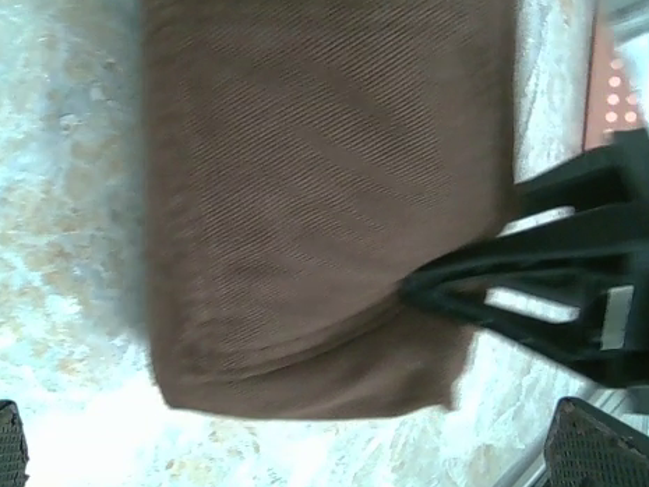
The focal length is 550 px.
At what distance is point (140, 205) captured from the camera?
0.764ft

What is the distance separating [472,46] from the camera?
0.552 ft

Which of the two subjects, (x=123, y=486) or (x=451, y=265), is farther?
(x=123, y=486)

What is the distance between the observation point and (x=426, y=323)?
214mm

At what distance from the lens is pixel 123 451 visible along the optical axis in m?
0.247

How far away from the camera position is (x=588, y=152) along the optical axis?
0.659 feet

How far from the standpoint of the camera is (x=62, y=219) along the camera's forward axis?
0.210 metres

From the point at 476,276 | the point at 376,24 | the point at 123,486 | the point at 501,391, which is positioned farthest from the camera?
the point at 501,391

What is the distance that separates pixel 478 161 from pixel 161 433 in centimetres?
19.1

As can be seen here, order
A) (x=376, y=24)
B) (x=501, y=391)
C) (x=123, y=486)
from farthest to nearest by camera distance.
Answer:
(x=501, y=391) > (x=123, y=486) > (x=376, y=24)

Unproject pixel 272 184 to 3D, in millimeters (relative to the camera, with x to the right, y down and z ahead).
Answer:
(-17, -19, 178)

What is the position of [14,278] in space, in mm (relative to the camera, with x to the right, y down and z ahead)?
(-120, 14, 201)

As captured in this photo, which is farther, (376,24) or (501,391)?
(501,391)

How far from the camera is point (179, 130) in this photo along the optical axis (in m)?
0.178

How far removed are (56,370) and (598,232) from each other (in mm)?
208

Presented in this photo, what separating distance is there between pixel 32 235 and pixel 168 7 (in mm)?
102

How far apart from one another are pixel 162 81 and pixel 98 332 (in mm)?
115

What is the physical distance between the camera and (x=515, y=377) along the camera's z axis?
0.510 metres

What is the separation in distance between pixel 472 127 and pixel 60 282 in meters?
0.167

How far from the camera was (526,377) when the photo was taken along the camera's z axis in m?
0.526

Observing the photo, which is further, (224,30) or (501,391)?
(501,391)

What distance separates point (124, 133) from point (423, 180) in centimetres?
12.5

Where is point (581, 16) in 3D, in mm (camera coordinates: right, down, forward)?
(217, -193, 479)
